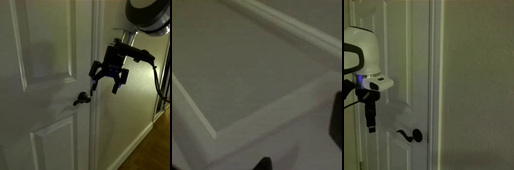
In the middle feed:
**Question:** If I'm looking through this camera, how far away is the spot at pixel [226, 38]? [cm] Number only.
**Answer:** 69.0

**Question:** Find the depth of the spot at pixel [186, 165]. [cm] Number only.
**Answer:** 44.4

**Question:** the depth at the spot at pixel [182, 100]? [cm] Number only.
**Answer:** 56.1

